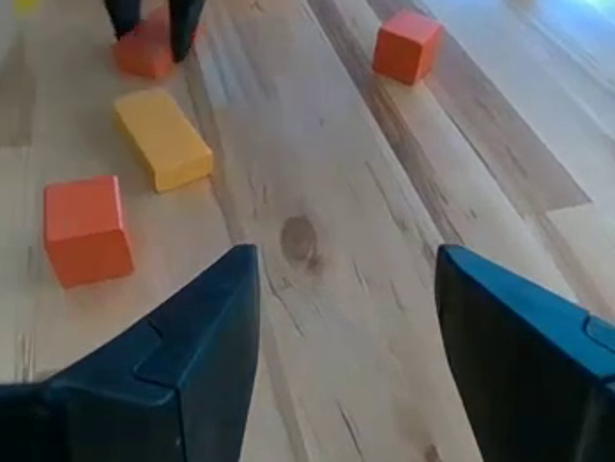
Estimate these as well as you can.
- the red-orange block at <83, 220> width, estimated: 28 millimeters
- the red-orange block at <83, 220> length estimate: 41 millimeters
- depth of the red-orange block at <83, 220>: 220 millimeters
